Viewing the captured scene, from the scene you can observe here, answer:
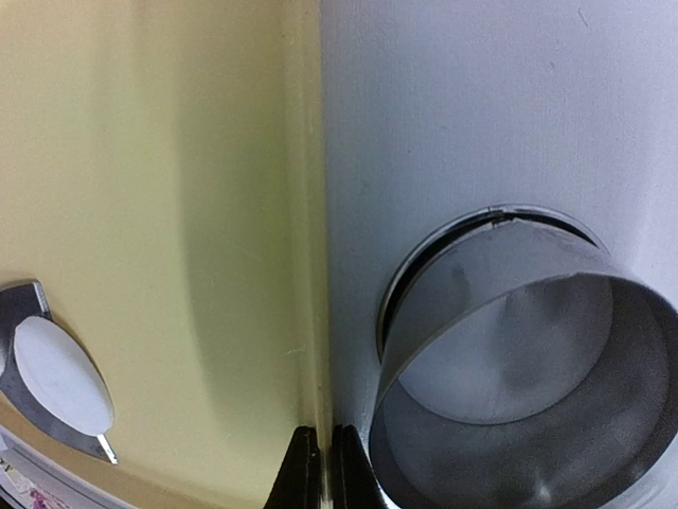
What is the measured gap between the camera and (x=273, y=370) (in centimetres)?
8.9

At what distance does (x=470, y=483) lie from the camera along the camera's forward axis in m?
0.080

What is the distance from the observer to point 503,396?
8.2 centimetres

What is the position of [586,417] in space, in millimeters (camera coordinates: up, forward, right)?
(-44, 77, 70)

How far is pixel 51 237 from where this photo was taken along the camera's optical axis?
9.3 cm

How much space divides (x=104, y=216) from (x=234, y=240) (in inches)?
1.62

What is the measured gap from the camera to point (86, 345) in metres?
0.105

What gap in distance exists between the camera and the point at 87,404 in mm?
115

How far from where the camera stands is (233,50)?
0.217 feet

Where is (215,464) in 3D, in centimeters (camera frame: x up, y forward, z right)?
(-7.4, 11.0, -4.1)

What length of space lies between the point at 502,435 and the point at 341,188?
0.078 metres

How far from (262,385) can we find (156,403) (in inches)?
1.74

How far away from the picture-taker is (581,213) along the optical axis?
0.064 metres

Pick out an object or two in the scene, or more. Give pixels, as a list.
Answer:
- metal ring cutter (477, 265)

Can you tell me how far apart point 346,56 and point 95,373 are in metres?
0.127

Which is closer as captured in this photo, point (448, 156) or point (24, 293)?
point (448, 156)

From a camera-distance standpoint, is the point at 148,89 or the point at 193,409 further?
the point at 193,409

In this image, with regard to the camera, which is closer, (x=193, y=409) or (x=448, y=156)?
(x=448, y=156)
